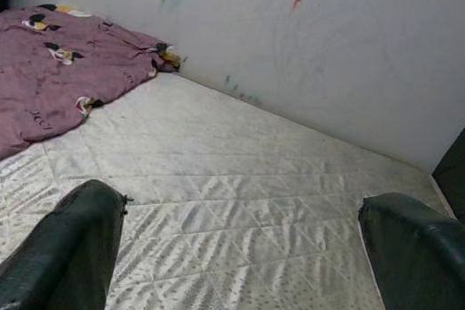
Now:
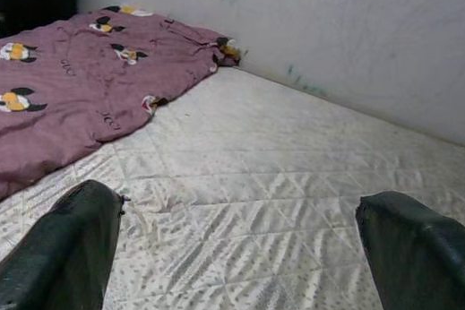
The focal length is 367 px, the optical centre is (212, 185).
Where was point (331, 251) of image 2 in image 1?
[258, 248]
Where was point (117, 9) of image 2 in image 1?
[53, 7]
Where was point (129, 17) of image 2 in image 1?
[66, 17]
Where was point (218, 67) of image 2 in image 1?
[157, 72]
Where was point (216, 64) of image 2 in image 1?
[155, 69]
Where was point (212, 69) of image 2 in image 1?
[151, 74]
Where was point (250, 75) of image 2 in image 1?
[189, 82]
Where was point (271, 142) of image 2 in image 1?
[206, 146]
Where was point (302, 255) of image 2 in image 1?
[230, 253]
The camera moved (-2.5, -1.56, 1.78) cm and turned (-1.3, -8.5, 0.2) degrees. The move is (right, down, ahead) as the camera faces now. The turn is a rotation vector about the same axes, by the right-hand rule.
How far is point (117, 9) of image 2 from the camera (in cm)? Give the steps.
Same point in image 1: (53, 7)
Lens distortion: small
Without the rotation = (53, 7) rotated by (1.3, 8.5, -0.2) degrees = (112, 6)
Parallax in x = 112 - 117 = -5 px, too small to triangulate
Depth ≈ 142.9 cm
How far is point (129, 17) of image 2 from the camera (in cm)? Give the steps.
Same point in image 1: (66, 17)
Lens distortion: small
Without the rotation = (66, 17) rotated by (1.3, 8.5, -0.2) degrees = (124, 15)
Parallax in x = 124 - 129 = -5 px, too small to triangulate
Depth ≈ 137.5 cm
